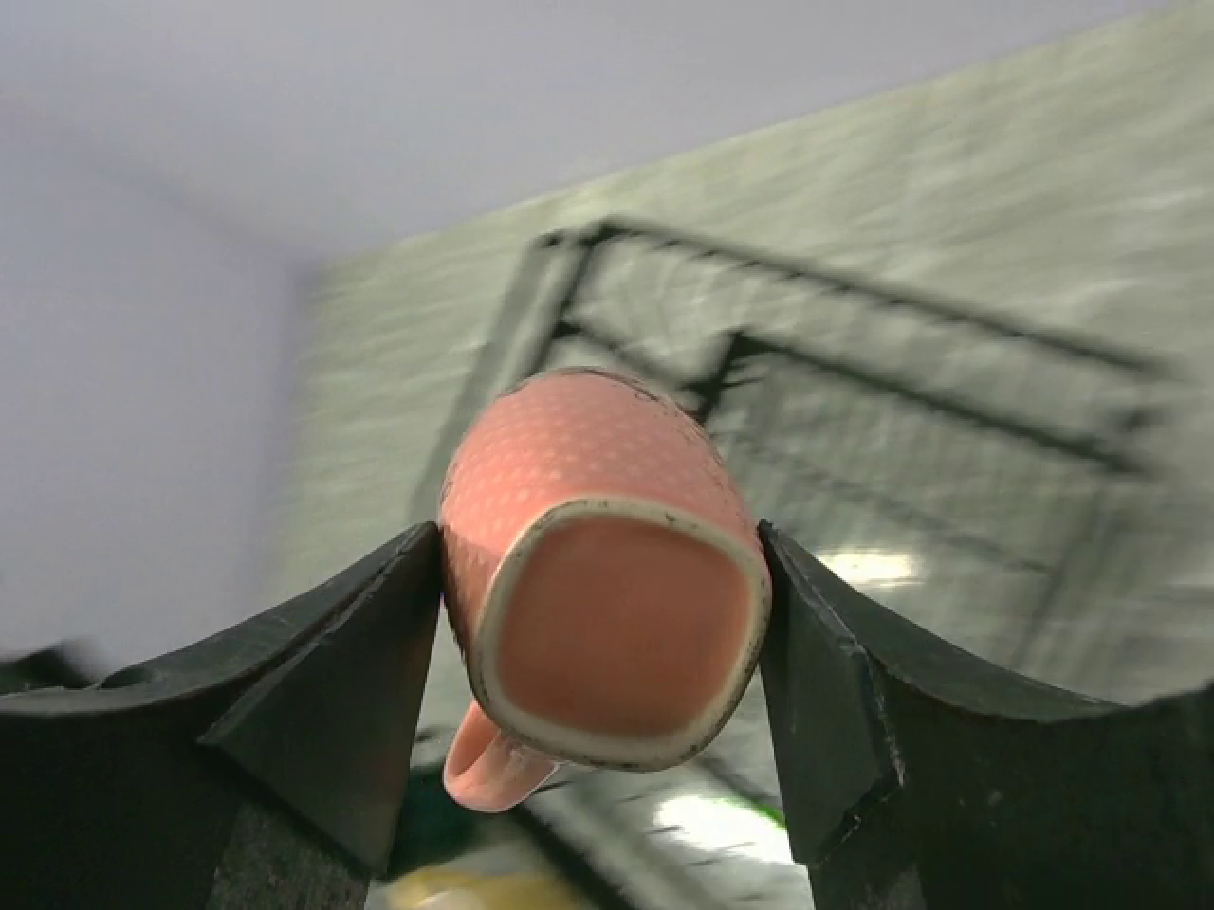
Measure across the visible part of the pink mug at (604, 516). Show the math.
True size ≈ 7.3 cm
Edges: (602, 372), (608, 766)
Size in the image = √((608 − 602)² + (766 − 372)²) = 394 px
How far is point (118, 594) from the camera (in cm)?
76.6
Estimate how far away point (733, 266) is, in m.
0.63
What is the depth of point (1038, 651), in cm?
44.9
